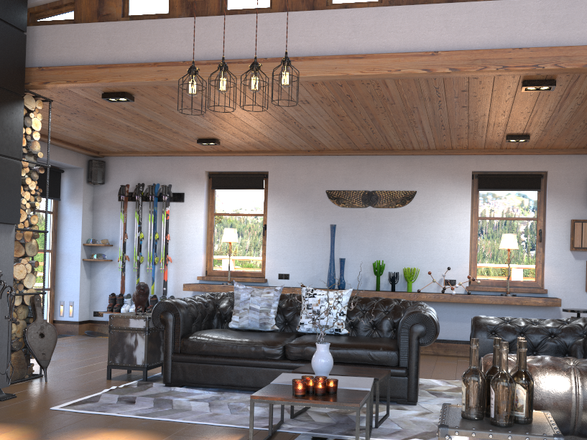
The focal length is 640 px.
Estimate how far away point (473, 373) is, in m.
2.236
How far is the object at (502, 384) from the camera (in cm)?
219.5
